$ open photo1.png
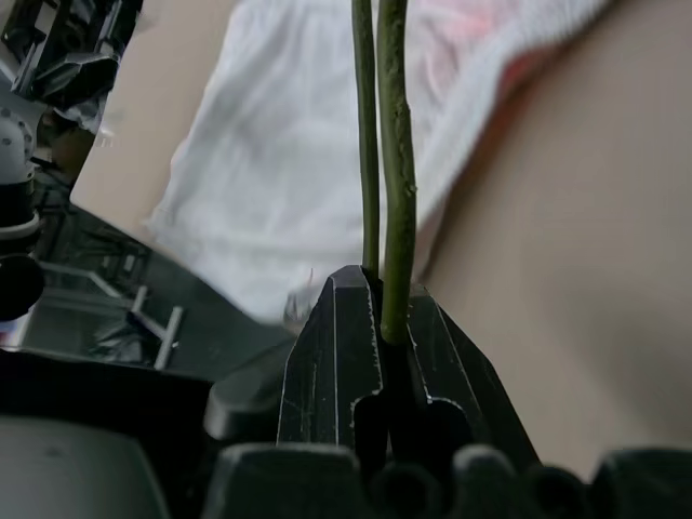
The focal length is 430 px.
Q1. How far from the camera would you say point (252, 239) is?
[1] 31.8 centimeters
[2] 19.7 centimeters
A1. [1] 31.8 centimeters

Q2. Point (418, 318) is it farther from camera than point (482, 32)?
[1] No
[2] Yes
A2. [1] No

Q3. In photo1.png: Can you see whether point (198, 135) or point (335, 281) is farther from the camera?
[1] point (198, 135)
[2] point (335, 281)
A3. [1] point (198, 135)

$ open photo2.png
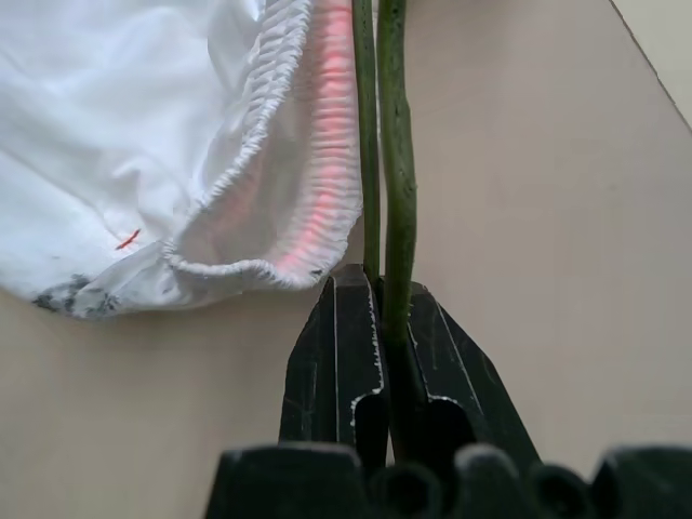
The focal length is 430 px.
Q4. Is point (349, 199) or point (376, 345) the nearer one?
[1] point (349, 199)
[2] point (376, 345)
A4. [2] point (376, 345)

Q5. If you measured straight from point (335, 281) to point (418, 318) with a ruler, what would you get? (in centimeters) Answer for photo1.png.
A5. 1.7 centimeters

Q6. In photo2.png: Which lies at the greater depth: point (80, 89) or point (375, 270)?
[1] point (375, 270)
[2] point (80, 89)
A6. [2] point (80, 89)

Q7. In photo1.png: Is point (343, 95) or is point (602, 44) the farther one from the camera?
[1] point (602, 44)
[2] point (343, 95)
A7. [2] point (343, 95)

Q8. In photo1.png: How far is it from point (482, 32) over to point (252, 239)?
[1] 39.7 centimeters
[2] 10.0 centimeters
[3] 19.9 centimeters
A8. [3] 19.9 centimeters

